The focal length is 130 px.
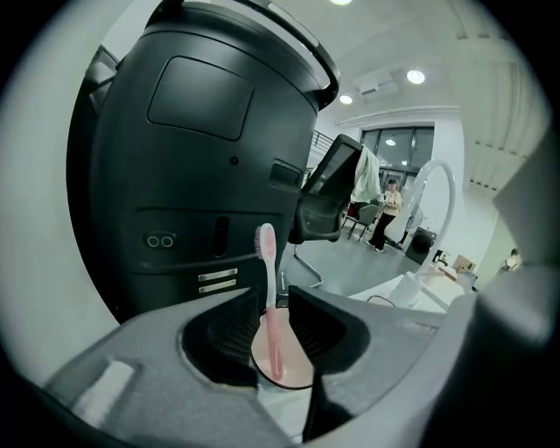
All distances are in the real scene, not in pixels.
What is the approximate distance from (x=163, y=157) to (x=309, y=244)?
6.104ft

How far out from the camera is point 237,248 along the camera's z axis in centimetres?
30.3

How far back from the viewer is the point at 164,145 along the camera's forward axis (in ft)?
0.48

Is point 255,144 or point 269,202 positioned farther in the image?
point 269,202

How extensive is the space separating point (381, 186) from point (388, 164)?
1023 millimetres

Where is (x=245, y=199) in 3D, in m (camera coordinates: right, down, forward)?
(-0.065, -0.048, 0.267)

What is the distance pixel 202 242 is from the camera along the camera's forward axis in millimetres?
243

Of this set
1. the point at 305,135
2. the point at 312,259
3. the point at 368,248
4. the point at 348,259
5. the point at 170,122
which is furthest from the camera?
the point at 368,248

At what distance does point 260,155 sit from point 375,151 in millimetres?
7088

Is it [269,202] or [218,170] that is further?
[269,202]

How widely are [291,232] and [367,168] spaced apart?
532mm

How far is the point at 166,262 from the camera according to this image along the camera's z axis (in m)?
0.21

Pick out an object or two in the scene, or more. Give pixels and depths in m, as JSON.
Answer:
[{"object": "big black machine", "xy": [202, 157], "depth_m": 0.188}]

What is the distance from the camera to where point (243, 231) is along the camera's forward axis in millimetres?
295

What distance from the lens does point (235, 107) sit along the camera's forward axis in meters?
0.18

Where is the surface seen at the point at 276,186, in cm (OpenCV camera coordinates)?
(-0.2, -8.5, 30.7)

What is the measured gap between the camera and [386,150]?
168.50 inches

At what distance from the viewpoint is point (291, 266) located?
1206mm
